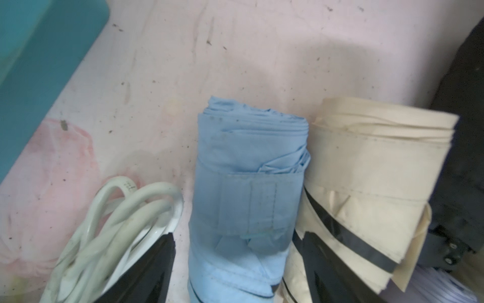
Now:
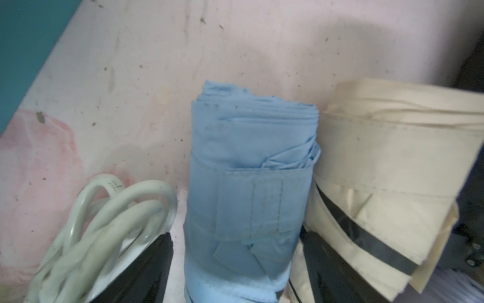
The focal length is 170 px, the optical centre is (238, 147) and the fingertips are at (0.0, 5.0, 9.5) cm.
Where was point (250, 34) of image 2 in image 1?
[250, 54]
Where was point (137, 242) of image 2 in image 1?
[146, 238]
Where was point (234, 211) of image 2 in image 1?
[234, 208]
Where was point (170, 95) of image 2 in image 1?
[178, 106]
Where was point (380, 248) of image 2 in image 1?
[359, 244]
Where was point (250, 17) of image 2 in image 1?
[250, 39]
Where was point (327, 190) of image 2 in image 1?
[312, 191]
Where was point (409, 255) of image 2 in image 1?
[386, 252]
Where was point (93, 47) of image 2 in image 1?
[113, 64]
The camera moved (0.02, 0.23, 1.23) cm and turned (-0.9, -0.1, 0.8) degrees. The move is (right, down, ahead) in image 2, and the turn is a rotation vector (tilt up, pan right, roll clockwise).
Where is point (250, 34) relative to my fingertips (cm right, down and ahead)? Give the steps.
Match in image 1: (250, 54)
Lens distortion: small
Without the rotation = (250, 54) rotated by (0.9, 0.1, -0.8) degrees = (249, 50)
Parallax in y = 50 - 34 = 16 px
Pixels from centre = 50 - 147 = -97 px
Depth = (focal length · move down - pixels from centre · move ahead) / parallax = (170 · 0.23 - (-97) · 1.23) / 16 = (39.1 - (-119.31)) / 16 = 158.41 / 16 = 9.9 cm
Right of the camera ≈ 0.7 cm
Down from the camera ≈ -6.2 cm
From the fingertips = (right, down, depth) - fingertips = (0.7, -6.2, 9.9) - (0.0, 5.0, 9.5) = (0.7, -11.2, 0.4) cm
Would the fingertips close on that exact spot? no
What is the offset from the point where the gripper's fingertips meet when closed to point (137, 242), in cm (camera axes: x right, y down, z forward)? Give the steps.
Match in image 1: (146, 238)
Lens distortion: small, but non-square pixels can throw off triangulation
Depth ≈ 9.6 cm
Right of the camera ≈ -5.7 cm
Down from the camera ≈ 5.0 cm
From the fingertips = (right, down, depth) - fingertips = (-5.7, 5.0, 9.6) - (0.0, 5.0, 9.5) = (-5.7, 0.0, 0.1) cm
Would the fingertips close on that exact spot? no
